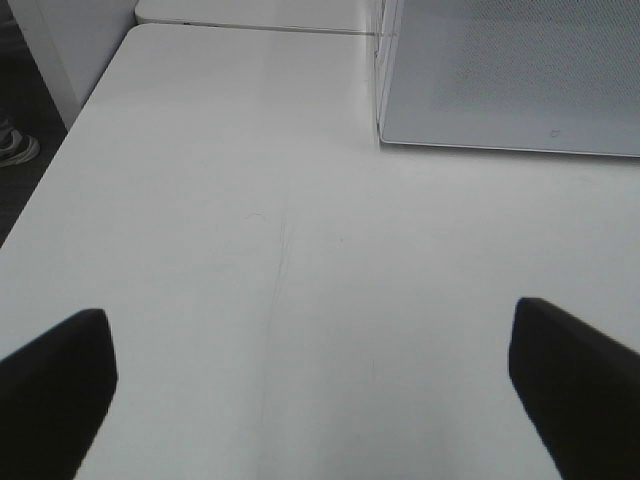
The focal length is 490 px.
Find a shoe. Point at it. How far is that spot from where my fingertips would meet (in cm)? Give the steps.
Where the fingertips would meet: at (317, 347), depth ≈ 12.1 cm
Shoe: at (21, 149), depth ≈ 176.7 cm
Ahead = object depth - fingertip depth = 176.7 - 12.1 = 164.6 cm
Right of the fingertips ≈ -105.1 cm
Down from the fingertips ≈ -27.5 cm
Straight-line distance = √(ahead² + right² + down²) = √(164.6² + (-105.1)² + (-27.5)²) = 197.2 cm
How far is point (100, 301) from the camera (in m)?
0.405
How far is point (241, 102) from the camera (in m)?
0.588
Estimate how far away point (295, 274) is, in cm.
42.5
